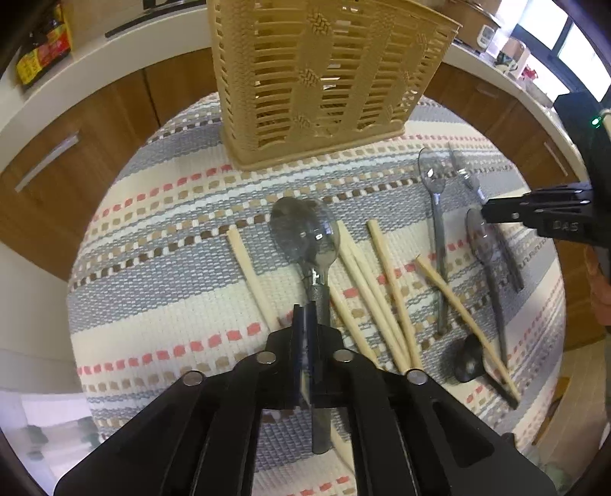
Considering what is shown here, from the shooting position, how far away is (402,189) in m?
0.186

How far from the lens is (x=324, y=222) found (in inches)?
5.59

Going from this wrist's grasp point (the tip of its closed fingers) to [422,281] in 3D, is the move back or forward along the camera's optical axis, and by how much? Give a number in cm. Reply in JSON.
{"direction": "forward", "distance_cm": 2.7}

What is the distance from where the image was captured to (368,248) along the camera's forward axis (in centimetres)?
16.1

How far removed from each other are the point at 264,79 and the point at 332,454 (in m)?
0.230

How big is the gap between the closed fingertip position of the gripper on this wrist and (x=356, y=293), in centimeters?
3.9

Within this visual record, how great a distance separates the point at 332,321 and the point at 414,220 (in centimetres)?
10.6

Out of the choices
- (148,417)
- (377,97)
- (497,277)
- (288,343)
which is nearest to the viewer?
(148,417)

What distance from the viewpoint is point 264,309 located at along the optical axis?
0.447ft

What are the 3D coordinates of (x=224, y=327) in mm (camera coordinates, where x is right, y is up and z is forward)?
(-49, -45, 131)

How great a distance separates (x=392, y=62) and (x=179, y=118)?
0.204 metres

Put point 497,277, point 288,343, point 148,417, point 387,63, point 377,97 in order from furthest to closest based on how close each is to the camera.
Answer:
point 497,277 > point 377,97 > point 387,63 > point 288,343 > point 148,417

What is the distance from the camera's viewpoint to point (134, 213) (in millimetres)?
148

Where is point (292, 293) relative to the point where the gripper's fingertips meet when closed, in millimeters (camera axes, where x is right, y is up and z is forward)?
(-8, 10, 13)

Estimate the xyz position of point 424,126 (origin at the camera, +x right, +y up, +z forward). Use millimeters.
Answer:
(145, 155, 230)

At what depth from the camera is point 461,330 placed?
14.7 cm

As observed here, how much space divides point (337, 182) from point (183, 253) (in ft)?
0.412

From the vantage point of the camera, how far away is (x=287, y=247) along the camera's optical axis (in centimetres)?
14.7

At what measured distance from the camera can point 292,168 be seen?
17.9 cm

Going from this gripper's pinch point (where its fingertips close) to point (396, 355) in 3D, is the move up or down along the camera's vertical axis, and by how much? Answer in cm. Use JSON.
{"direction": "down", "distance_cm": 3.1}

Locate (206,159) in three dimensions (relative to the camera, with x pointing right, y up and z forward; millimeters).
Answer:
(-83, 79, 173)

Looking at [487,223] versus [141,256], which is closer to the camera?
[141,256]

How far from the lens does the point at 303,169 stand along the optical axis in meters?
0.179

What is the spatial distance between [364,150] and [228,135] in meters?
0.120

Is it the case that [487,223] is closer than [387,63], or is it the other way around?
[387,63]

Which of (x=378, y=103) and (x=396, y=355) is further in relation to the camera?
(x=378, y=103)

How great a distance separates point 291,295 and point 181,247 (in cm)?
8.2
